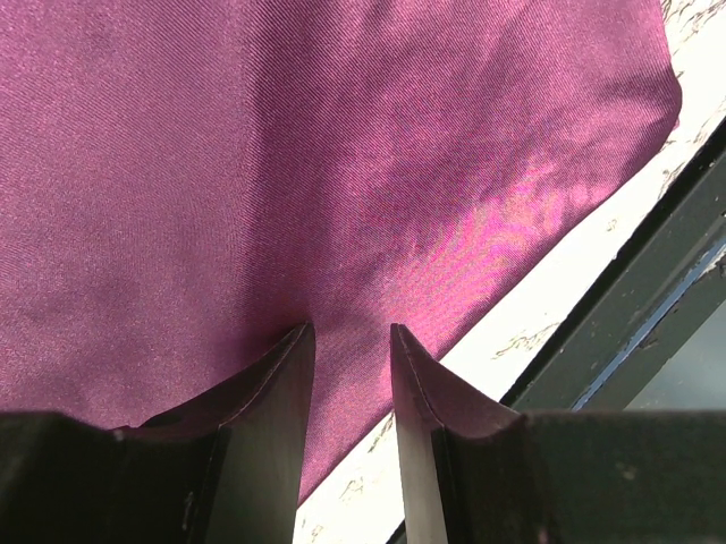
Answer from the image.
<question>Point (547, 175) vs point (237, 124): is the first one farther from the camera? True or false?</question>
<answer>true</answer>
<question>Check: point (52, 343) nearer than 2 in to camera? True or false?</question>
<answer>false</answer>
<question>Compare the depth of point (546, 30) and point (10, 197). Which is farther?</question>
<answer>point (546, 30)</answer>
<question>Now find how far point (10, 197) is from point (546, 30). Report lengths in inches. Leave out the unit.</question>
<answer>5.5</answer>
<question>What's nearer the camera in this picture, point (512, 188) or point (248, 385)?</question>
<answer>point (248, 385)</answer>
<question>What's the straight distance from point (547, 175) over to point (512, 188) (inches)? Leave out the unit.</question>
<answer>0.6</answer>
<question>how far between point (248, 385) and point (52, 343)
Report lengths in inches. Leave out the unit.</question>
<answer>2.4</answer>
